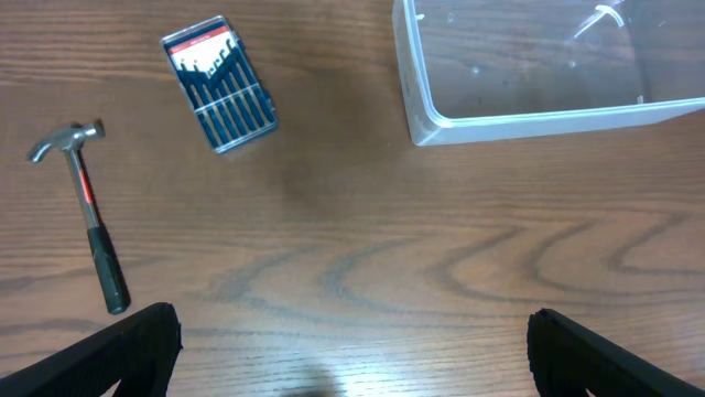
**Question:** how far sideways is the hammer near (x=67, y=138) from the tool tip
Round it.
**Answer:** 0.28m to the left

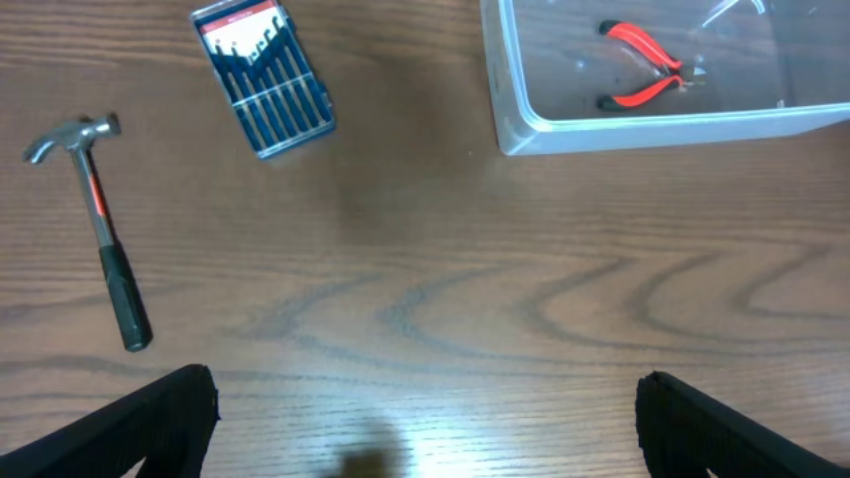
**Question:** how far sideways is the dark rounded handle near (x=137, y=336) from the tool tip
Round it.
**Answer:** 0.22m to the left

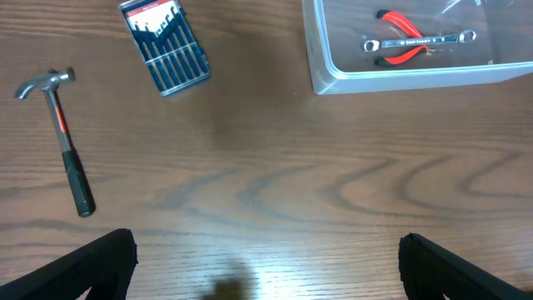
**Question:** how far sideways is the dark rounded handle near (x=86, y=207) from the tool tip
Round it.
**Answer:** 0.22m to the left

